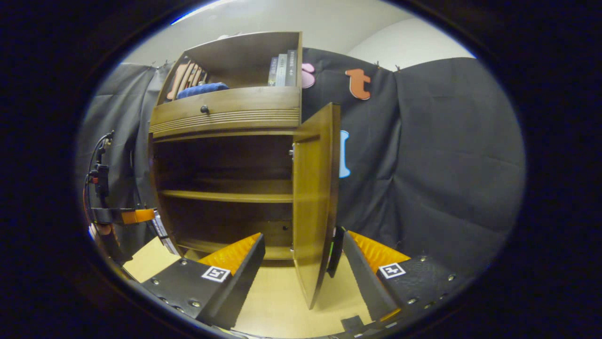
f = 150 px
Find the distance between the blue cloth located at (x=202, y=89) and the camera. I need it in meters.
0.359 m
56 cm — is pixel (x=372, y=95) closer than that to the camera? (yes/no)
No
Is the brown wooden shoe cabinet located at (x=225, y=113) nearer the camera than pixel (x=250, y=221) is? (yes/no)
Yes
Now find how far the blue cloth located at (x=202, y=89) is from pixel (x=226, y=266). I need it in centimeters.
56.5 cm
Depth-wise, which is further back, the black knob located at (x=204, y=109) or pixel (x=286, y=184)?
Pixel (x=286, y=184)
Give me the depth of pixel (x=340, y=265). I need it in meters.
0.562 m
